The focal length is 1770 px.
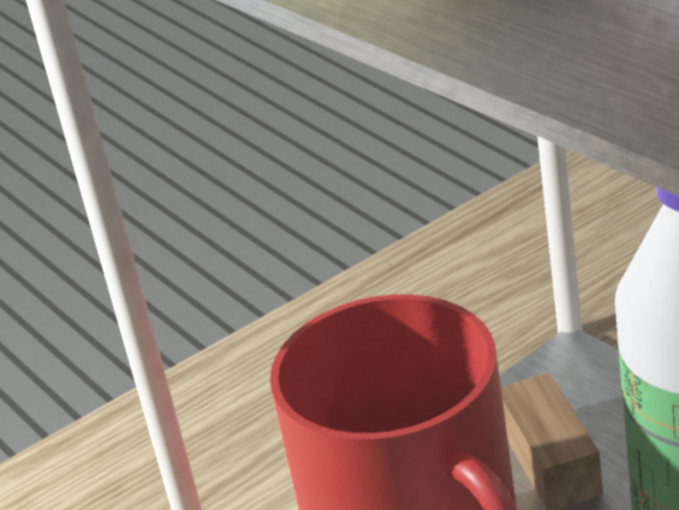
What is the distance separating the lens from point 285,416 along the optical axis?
0.616 meters

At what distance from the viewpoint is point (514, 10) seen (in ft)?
1.437

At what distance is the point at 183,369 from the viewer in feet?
2.762

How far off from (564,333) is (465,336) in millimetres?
168

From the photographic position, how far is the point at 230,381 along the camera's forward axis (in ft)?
2.719

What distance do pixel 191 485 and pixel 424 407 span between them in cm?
9.5

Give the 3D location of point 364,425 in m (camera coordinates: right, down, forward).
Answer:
(0.010, 0.066, 0.691)

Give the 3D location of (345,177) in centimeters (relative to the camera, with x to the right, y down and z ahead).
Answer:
(0.7, -9.3, 214.1)

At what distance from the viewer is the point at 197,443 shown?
79.6cm

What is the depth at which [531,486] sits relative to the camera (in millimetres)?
730

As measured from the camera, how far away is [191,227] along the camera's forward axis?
2102 mm

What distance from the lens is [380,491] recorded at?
610 millimetres

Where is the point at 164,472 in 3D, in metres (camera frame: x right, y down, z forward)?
(-0.066, 0.082, 0.673)

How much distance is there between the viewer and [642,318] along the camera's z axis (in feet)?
1.936
